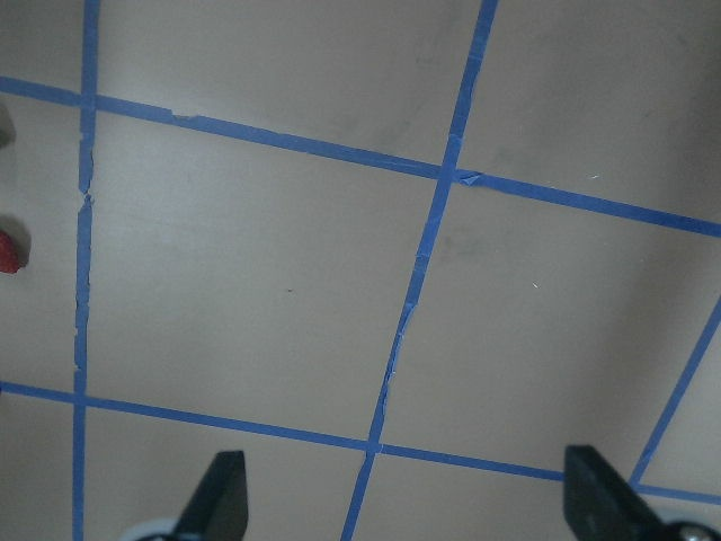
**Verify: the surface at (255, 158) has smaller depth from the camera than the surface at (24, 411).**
Yes.

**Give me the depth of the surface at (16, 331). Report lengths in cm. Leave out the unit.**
39.9

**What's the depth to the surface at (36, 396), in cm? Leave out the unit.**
41.9

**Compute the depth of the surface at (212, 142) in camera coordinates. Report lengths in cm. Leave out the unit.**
35.1

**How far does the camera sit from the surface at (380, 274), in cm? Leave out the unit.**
38.7

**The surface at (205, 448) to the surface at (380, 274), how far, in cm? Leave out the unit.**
21.3

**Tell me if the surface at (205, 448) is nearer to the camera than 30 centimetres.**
No.

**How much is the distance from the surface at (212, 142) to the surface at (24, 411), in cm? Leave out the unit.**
27.7

